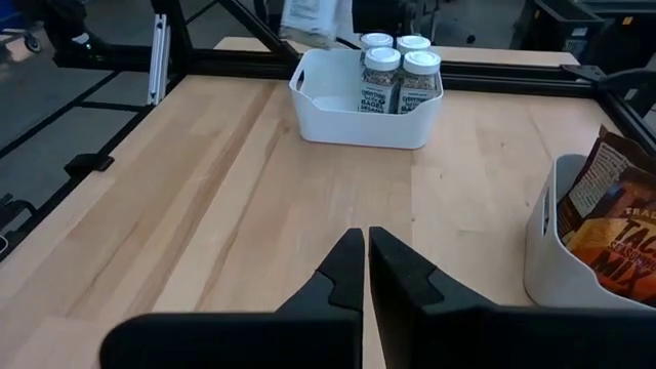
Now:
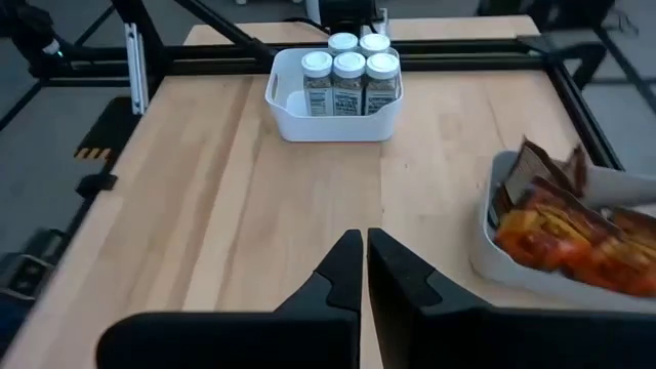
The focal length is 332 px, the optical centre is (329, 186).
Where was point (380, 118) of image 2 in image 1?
[415, 117]
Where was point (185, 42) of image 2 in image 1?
[215, 47]
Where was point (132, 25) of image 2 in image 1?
[163, 16]
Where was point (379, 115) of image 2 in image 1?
[414, 114]
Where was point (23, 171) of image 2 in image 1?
[34, 181]
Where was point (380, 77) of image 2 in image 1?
[418, 72]
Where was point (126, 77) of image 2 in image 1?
[147, 70]
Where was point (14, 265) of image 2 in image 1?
out of view
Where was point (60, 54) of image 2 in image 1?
[88, 46]
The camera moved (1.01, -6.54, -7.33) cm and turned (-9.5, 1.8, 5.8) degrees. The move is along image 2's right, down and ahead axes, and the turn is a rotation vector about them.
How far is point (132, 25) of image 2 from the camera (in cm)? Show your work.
Same point in image 1: (163, 16)
Lens distortion: small
Without the rotation = (163, 16) rotated by (9.5, -1.8, -5.8) degrees = (110, -43)
Disparity in y = -43 − 25 = -68 px
Pixels from centre = -43 − 186 = -229 px
Depth = (focal length × move down − pixels from centre × move ahead) / disparity = (332 × (-6.54) − (-229) × (-7.33)) / (-68) = (-2171.28 − 1678.57) / (-68) = -3849.85 / (-68) = 56.6 cm
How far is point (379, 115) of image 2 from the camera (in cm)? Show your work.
Same point in image 1: (414, 114)
Lens distortion: small
Without the rotation = (414, 114) rotated by (9.5, -1.8, -5.8) degrees = (396, 46)
Disparity in y = 46 − 115 = -69 px
Pixels from centre = 46 − 186 = -140 px
Depth = (focal length × move down − pixels from centre × move ahead) / disparity = (332 × (-6.54) − (-140) × (-7.33)) / (-69) = (-2171.28 − 1026.2) / (-69) = -3197.48 / (-69) = 46.3 cm
